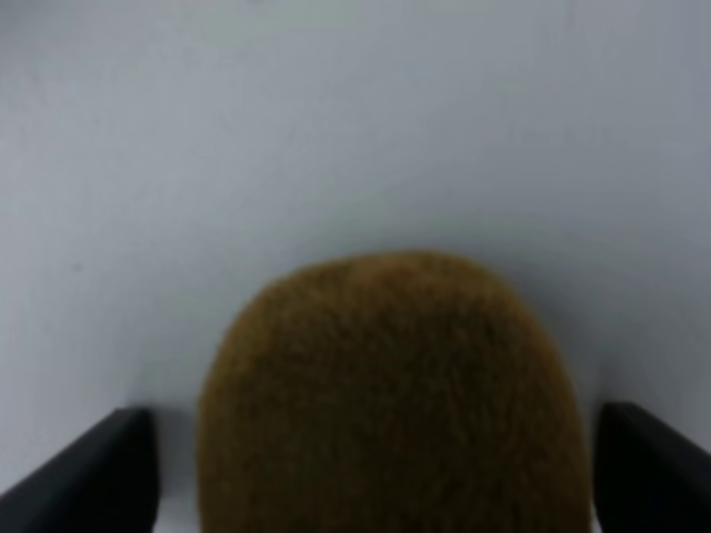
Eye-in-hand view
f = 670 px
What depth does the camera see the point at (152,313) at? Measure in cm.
12.4 cm, roughly.

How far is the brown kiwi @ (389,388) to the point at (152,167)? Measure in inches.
About 2.3 in, straight-line.

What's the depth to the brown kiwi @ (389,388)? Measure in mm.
The camera is 90 mm from the brown kiwi @ (389,388).

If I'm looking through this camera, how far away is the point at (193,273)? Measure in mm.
Its depth is about 122 mm.

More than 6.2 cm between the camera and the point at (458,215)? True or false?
True

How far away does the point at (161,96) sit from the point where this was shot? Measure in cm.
The point at (161,96) sits about 11.3 cm away.

